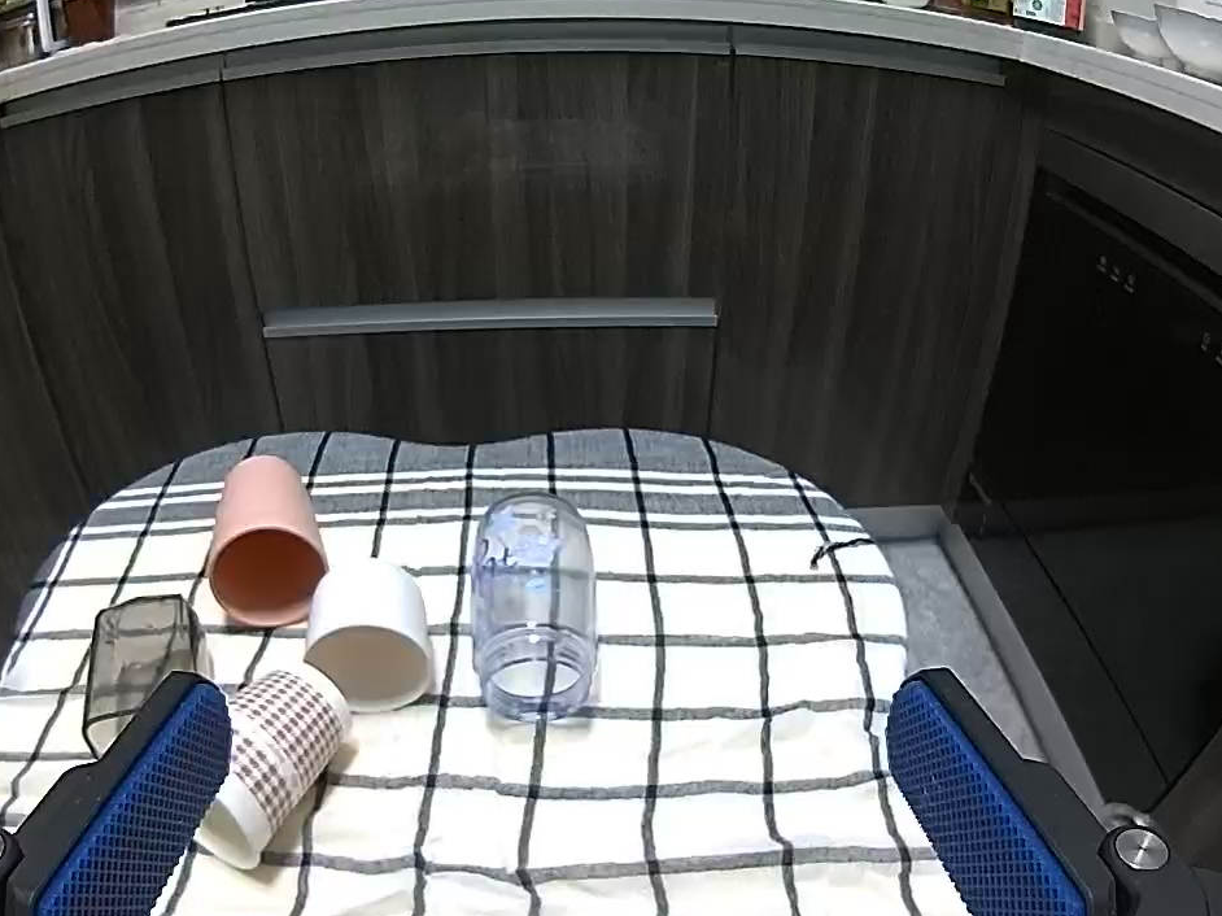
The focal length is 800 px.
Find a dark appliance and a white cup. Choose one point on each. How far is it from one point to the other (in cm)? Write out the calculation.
Dark appliance: pixel (1191, 405), depth: about 58.0 cm
White cup: pixel (369, 627), depth: about 37.9 cm
Offset in the image plane: about 70.2 cm
Depth offset = 58.0 - 37.9 = 20.1 cm
Straight-line distance = sqrt(offset in the image plane^2 + depth offset^2) = sqrt(70.2^2 + 20.1^2) = 73.0 cm
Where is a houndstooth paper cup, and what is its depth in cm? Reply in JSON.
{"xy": [289, 722], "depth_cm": 34.3}
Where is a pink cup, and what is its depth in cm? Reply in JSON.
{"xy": [269, 563], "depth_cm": 47.4}
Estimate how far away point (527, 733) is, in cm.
40.1
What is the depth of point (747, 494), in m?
0.563
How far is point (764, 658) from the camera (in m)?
0.437
